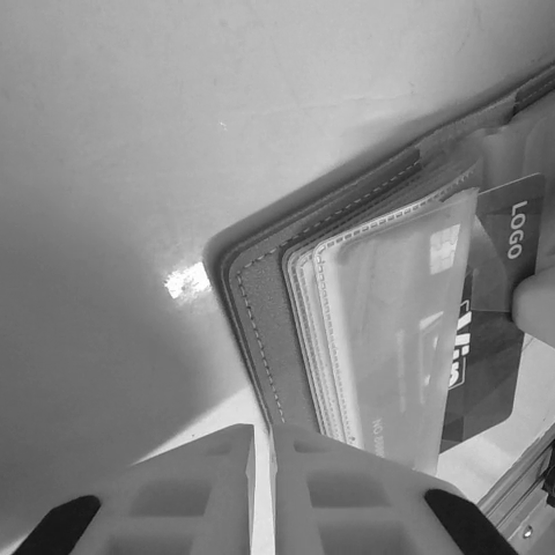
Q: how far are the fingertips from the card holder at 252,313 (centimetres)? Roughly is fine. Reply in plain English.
Measured at the fingertips, my distance to the card holder at 252,313 is 3 cm.
